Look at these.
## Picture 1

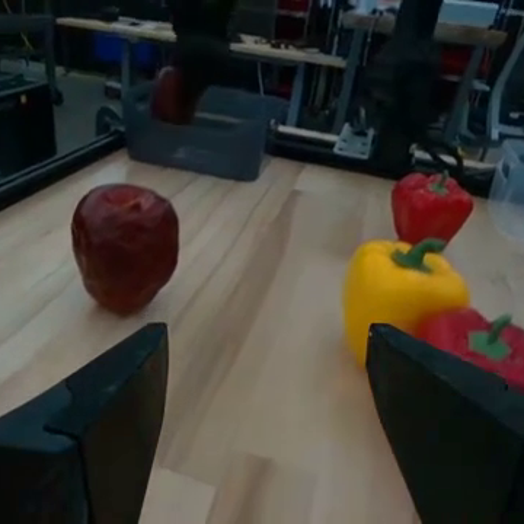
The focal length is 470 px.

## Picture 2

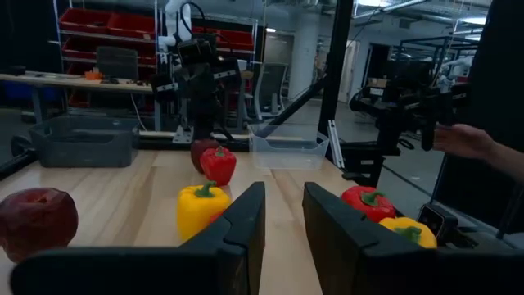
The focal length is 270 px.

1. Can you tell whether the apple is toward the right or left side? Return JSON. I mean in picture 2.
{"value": "left"}
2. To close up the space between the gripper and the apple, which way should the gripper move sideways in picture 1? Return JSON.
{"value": "left"}
